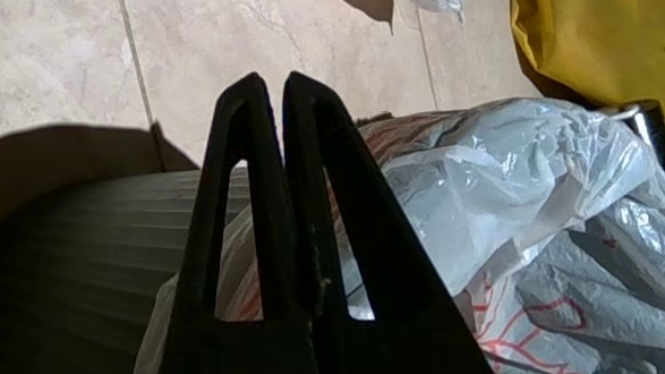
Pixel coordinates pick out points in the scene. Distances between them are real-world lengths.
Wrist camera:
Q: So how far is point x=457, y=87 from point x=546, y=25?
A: 11.0 centimetres
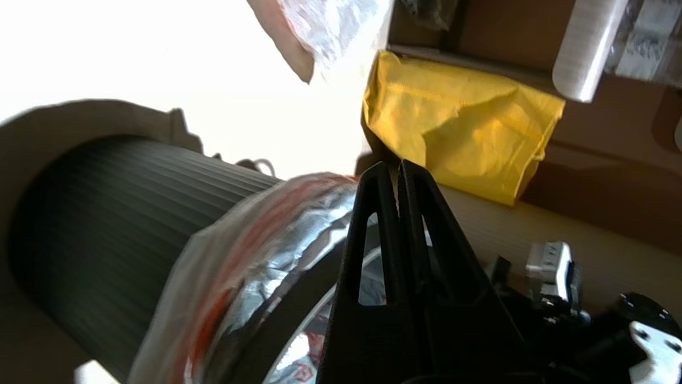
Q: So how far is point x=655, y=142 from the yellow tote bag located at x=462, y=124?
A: 44.5 centimetres
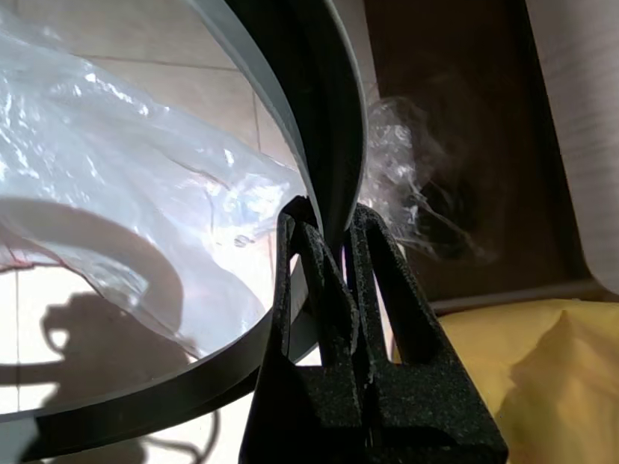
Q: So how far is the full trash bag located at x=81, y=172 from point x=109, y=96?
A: 10.1 centimetres
